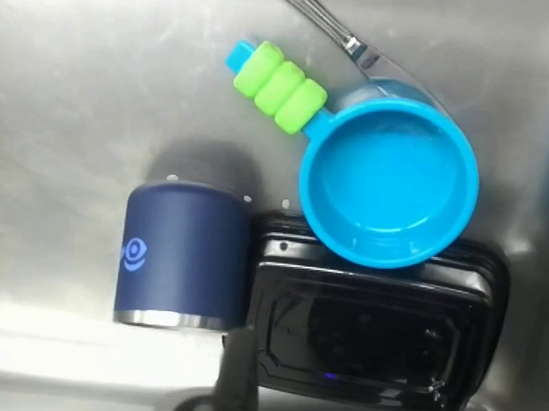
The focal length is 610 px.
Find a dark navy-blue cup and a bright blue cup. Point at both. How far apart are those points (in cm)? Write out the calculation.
Dark navy-blue cup: at (185, 254), depth ≈ 39.3 cm
Bright blue cup: at (390, 184), depth ≈ 44.7 cm
Gap in the image plane ≈ 15.0 cm
Depth gap = 44.7 - 39.3 = 5.4 cm
Total distance = √(gap in the image plane² + depth gap²) = √(15.0² + 5.4²) = 15.9 cm
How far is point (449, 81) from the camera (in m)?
0.410
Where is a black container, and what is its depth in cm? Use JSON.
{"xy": [362, 334], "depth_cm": 44.6}
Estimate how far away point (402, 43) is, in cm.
40.0
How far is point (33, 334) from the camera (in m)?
0.523
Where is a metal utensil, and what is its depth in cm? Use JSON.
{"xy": [313, 11], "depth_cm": 39.1}
